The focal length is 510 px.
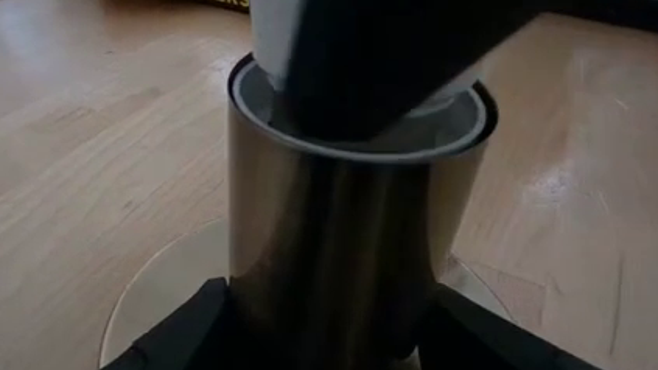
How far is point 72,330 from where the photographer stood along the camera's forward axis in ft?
0.408

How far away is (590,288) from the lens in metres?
0.158

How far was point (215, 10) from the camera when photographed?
0.329 meters

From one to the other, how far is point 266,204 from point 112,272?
0.301ft

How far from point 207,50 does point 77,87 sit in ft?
0.246

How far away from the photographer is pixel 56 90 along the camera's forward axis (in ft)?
0.744

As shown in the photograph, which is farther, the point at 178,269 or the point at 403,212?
the point at 178,269

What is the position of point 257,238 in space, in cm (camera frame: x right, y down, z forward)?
(-1.1, 0.8, 7.7)

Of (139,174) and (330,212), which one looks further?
(139,174)

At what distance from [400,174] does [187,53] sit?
0.775ft

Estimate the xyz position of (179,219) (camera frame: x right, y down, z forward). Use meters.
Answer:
(-0.050, 0.012, 0.164)

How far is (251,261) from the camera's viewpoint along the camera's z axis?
0.266ft

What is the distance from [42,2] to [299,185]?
33.3 cm

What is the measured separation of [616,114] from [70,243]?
249mm

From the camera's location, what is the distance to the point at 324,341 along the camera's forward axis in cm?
8.3

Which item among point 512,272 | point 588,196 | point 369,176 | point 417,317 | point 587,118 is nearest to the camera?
point 369,176

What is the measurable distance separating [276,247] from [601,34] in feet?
1.144

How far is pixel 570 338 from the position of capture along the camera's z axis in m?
0.142

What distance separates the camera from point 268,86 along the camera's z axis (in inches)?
2.81

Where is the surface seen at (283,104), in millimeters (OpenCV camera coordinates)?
(-6, -10, 66)

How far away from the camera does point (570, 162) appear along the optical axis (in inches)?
8.57

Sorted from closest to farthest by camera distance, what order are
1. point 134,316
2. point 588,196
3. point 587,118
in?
1. point 134,316
2. point 588,196
3. point 587,118

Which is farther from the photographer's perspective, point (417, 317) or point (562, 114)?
point (562, 114)
